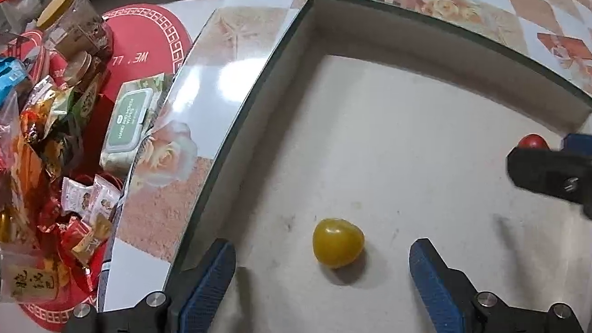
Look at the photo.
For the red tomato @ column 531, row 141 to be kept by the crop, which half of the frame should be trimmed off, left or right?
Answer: left
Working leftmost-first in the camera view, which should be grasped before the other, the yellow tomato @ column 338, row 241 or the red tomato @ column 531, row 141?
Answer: the yellow tomato
